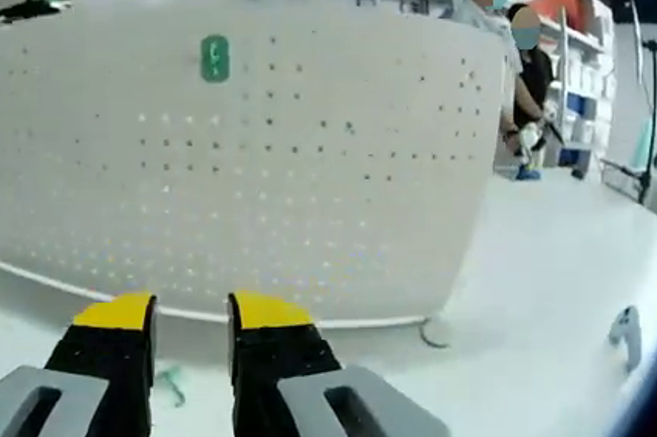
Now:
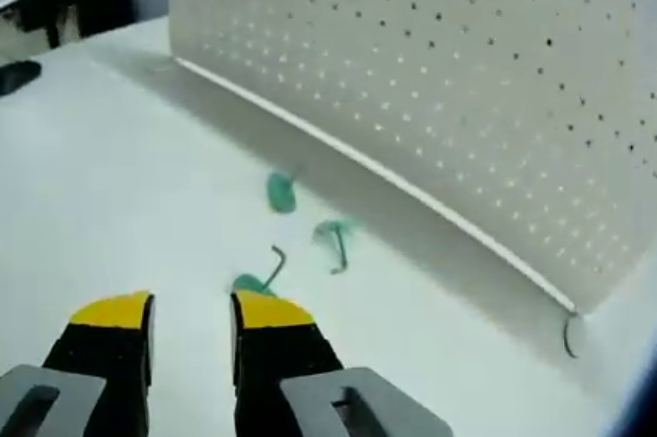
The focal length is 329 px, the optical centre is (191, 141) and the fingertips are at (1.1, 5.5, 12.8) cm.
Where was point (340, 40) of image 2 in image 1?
[123, 215]
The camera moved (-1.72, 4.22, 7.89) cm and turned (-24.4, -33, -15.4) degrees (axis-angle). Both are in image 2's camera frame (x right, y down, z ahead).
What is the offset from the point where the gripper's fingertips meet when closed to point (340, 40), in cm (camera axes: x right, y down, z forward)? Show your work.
In image 1: (123, 215)
Lens distortion: too large to triangulate
Depth by eye ≈ 28.9 cm
Right of the camera ≈ 14.7 cm
Down from the camera ≈ -9.9 cm
From the fingertips = (right, down, depth) - fingertips = (14.7, -9.9, 28.9) - (1.1, 5.5, 12.8) = (13.6, -15.4, 16.1) cm
Between the fingers? no
